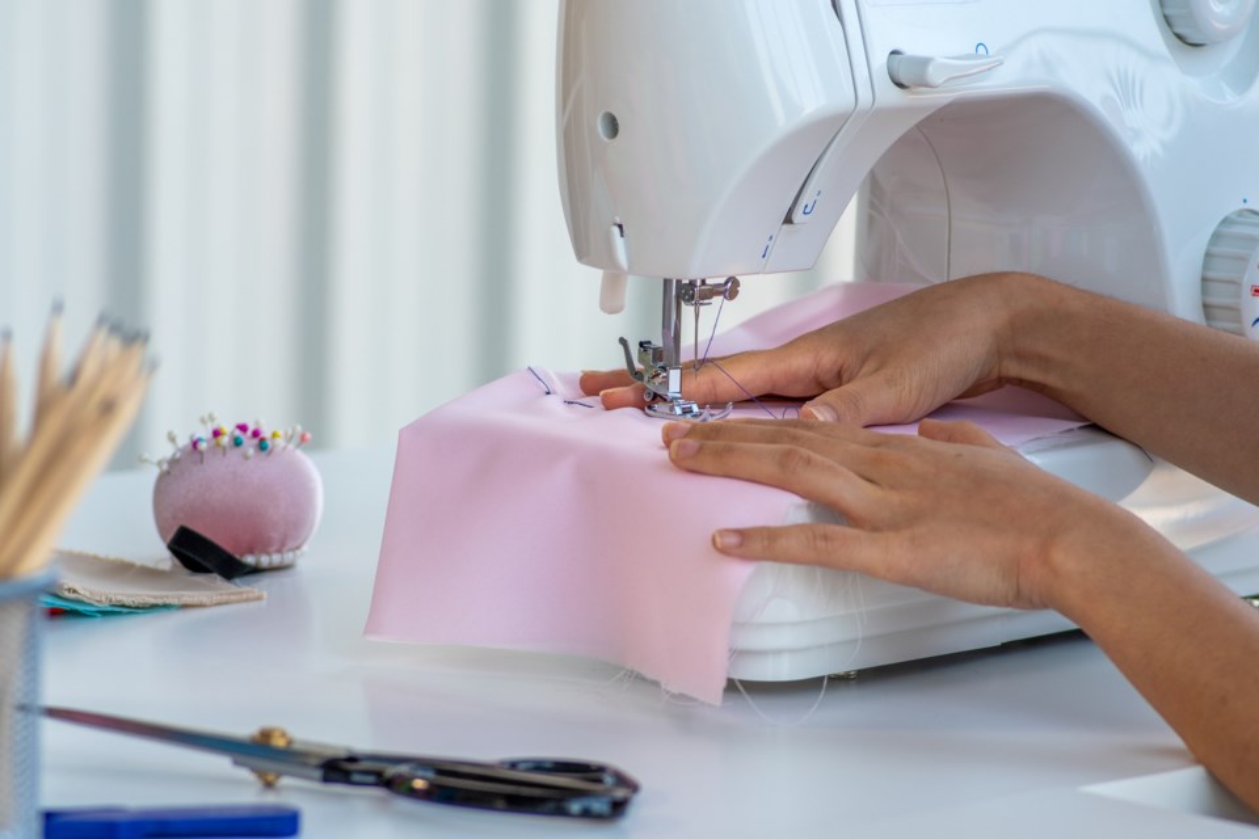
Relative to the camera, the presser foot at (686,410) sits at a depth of 103.1 centimetres.
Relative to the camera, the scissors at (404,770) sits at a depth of 80.1 centimetres.
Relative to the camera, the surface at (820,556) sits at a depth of 90.9 centimetres.
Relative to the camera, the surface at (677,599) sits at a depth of 92.2 centimetres.
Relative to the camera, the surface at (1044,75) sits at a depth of 106.3 centimetres.
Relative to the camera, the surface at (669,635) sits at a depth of 92.1 centimetres.
